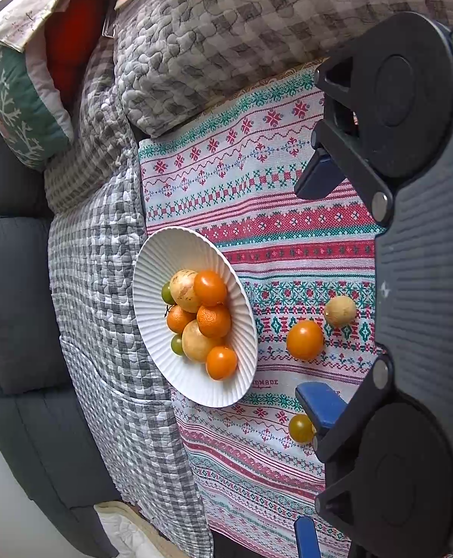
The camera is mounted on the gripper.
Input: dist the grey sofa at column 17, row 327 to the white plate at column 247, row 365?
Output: Looks like 76.2 cm.
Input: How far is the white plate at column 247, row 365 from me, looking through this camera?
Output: Approximately 27.1 cm.
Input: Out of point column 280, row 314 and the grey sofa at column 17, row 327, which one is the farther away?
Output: The grey sofa at column 17, row 327 is farther.
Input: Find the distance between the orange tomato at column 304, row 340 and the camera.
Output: I'd estimate 23.4 cm.
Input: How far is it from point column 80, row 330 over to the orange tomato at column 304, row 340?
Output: Around 55.2 cm.
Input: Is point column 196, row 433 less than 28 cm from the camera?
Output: No.
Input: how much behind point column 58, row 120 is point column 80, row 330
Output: It's 24.4 cm deeper.
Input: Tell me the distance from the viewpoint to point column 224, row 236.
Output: About 30.1 cm from the camera.
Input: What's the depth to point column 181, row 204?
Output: The depth is 33.9 cm.
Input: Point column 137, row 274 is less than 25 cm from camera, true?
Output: No.
